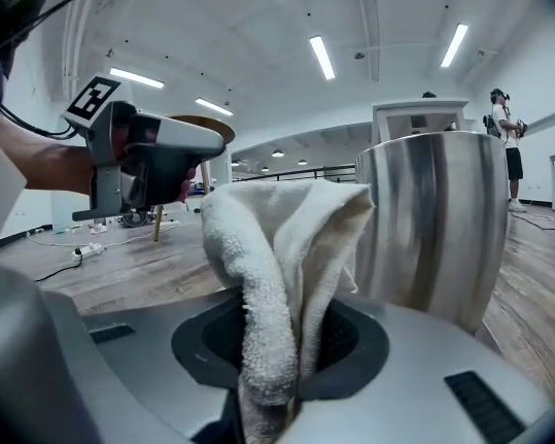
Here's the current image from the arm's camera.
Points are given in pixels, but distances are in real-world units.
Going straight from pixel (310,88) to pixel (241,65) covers 2.10 m.
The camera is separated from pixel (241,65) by 2.76 m.
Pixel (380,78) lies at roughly 2.70 m from the camera.
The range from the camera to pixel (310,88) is 3.63 m.
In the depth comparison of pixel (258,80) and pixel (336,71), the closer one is pixel (336,71).
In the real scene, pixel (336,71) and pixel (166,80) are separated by 4.46 m, point to point.
